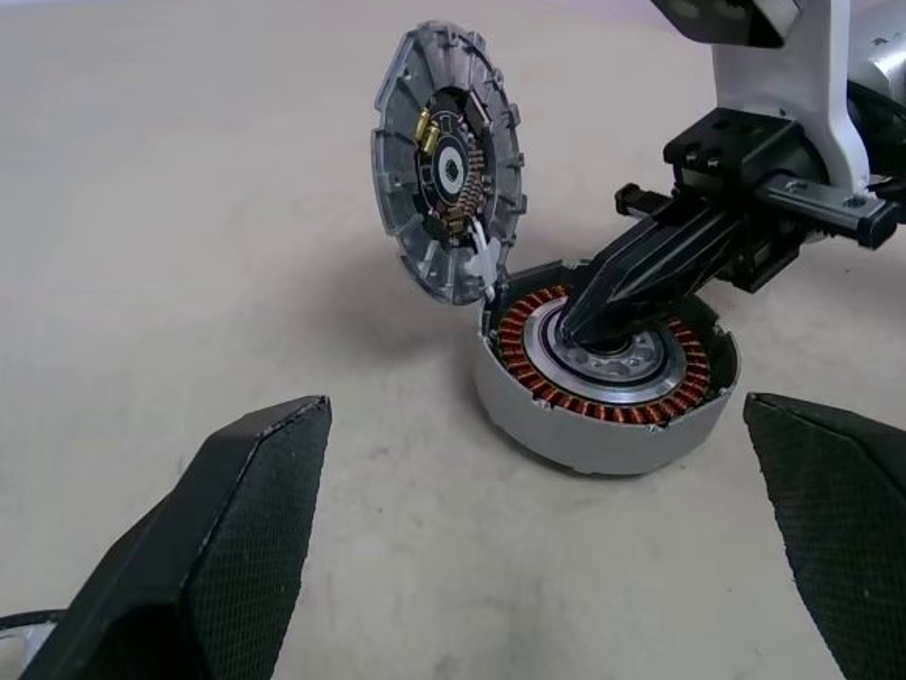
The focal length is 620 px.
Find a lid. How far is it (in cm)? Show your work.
Pixel: (446, 158)
Opposite edges: (438, 23), (458, 304)
Apparent size = √((458 - 438)² + (304 - 23)²) = 282 px
Real size ≈ 8.5 cm
Distance from the camera = focal length · real size / apparent size = 620 · 8.5 / 282 = 18.7 cm
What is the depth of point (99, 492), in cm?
18.2
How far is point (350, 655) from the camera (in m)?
0.154
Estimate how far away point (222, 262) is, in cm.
26.5
